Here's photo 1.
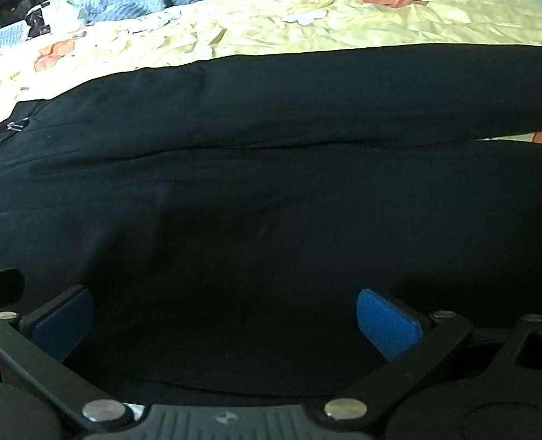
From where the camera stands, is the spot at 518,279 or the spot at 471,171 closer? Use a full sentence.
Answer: Of the spot at 518,279 and the spot at 471,171, the shallower in depth is the spot at 518,279.
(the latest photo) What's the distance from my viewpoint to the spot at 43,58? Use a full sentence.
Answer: The distance from the camera to the spot at 43,58 comes out to 61.0 centimeters.
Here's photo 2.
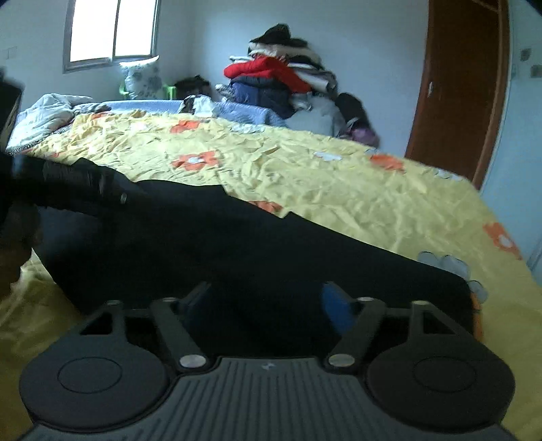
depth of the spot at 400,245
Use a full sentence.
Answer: The spot at 400,245 is at a depth of 25.8 centimeters.
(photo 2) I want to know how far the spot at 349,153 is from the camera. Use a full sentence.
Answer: The estimated depth of the spot at 349,153 from the camera is 54.6 centimeters.
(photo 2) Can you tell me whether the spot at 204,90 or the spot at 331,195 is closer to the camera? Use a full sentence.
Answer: When the spot at 204,90 and the spot at 331,195 are compared by distance to the camera, the closer is the spot at 331,195.
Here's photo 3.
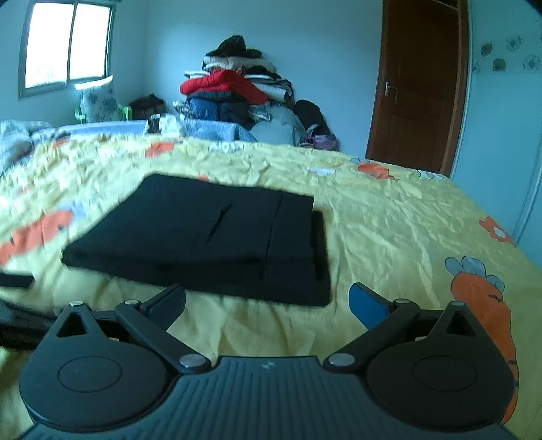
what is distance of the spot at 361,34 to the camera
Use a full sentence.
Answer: From the look of it, the spot at 361,34 is 171.4 centimeters from the camera.
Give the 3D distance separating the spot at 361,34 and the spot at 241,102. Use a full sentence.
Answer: Measured point to point, the spot at 361,34 and the spot at 241,102 are 136.1 centimeters apart.
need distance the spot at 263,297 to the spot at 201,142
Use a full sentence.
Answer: Measured in 3D, the distance from the spot at 263,297 to the spot at 201,142 is 64.1 centimeters.
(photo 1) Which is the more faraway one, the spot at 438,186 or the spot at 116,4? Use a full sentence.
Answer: Of the spot at 438,186 and the spot at 116,4, the more distant from the viewpoint is the spot at 116,4.
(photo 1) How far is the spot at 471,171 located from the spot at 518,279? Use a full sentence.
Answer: The 3D distance between the spot at 471,171 and the spot at 518,279 comes to 8.2 centimeters.
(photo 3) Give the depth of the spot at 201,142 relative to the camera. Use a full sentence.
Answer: Measured from the camera, the spot at 201,142 is 72.5 centimeters away.
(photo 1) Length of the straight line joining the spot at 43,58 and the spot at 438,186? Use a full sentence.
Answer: distance from the spot at 43,58 to the spot at 438,186 is roughly 68.3 centimeters
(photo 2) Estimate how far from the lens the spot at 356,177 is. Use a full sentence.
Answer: The spot at 356,177 sits 42.4 centimeters from the camera.
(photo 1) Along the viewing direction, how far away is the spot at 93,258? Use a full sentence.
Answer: Looking through the camera, the spot at 93,258 is about 22.1 centimeters away.
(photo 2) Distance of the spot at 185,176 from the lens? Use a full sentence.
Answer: The distance from the camera to the spot at 185,176 comes out to 37.7 centimeters.
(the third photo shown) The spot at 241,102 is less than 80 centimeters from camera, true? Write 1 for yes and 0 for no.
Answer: 0
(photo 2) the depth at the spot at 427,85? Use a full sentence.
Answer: The distance from the camera to the spot at 427,85 is 160.8 centimeters.
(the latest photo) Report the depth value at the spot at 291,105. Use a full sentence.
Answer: Seen from the camera, the spot at 291,105 lies at a depth of 214.3 centimeters.
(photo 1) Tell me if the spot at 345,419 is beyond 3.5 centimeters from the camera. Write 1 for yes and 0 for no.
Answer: 1
